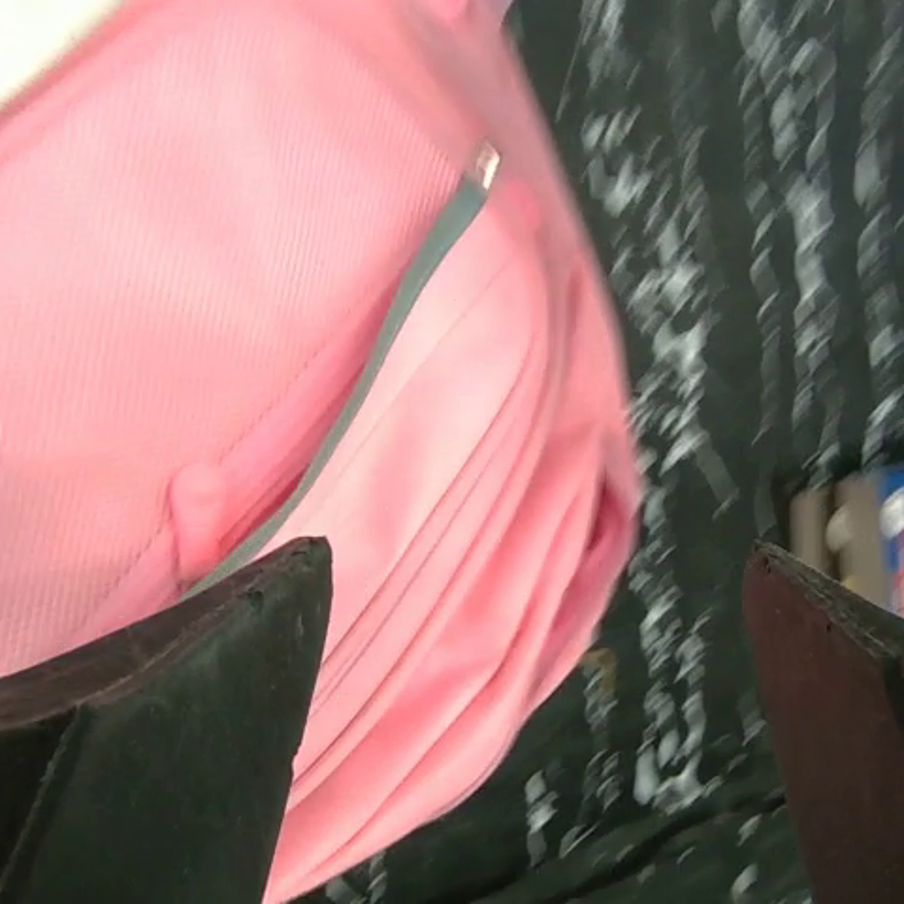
<question>Current distance from fingertips to the backpack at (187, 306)? I need it in centimeters. Just the number.</question>
<answer>13.0</answer>
